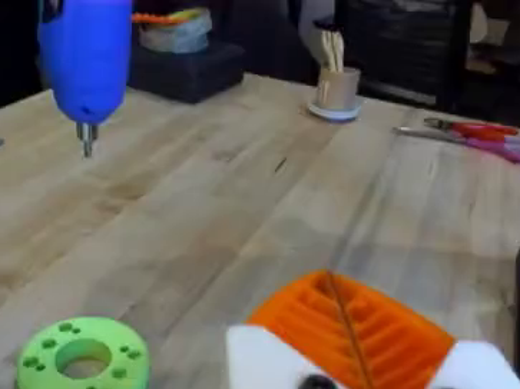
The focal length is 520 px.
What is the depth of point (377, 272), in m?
0.492
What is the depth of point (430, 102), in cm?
159.8
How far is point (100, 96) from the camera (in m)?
0.274
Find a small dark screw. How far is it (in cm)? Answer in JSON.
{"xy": [315, 388], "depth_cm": 11.2}
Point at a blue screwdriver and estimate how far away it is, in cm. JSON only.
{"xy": [83, 35], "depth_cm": 24.9}
